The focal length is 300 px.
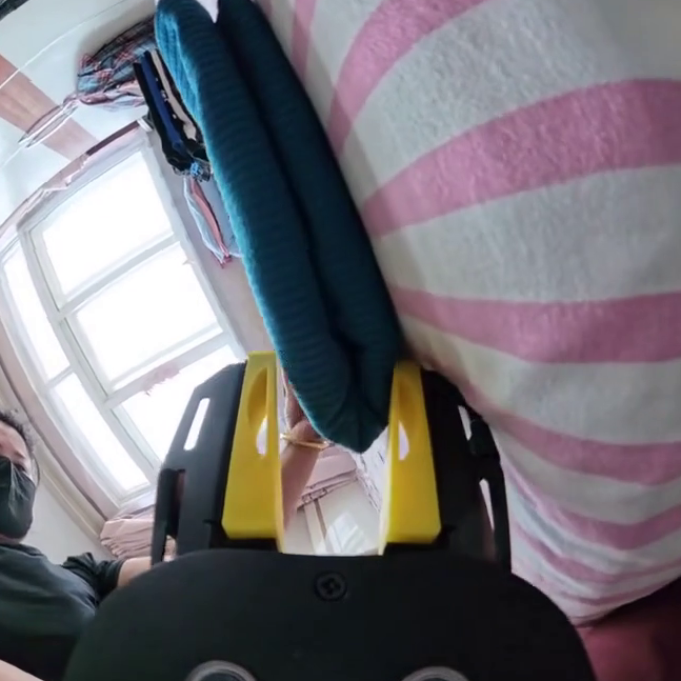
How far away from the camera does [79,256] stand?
2215 millimetres

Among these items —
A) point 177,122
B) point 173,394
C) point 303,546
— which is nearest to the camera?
point 177,122

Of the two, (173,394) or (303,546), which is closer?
(303,546)

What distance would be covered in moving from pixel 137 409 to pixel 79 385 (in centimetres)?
73.2

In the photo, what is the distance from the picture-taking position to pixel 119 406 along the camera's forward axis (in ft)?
8.837

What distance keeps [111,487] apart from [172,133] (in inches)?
158.87

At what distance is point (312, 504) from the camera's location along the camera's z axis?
9.118ft

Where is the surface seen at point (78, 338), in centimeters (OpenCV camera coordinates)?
(-276.4, -6.6, 238.7)

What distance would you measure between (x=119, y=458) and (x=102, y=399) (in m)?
0.828

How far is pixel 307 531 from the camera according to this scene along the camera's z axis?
2.502 m

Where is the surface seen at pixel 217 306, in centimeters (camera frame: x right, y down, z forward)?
(-111.4, -31.5, 254.1)

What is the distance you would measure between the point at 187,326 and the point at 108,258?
109.4cm

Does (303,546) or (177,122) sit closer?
(177,122)

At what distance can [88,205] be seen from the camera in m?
2.098

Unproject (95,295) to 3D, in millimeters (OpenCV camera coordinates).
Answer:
(-2487, -498, 2377)

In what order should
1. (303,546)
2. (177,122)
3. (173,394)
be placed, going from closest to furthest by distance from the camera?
(177,122) < (303,546) < (173,394)

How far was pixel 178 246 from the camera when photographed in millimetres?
2511

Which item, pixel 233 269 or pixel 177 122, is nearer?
pixel 177 122

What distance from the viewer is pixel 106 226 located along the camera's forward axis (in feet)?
7.325

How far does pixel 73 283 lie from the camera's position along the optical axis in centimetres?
225.8

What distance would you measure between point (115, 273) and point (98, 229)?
1.585 feet

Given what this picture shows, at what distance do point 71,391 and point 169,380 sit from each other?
1.245 metres

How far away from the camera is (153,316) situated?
2650 millimetres
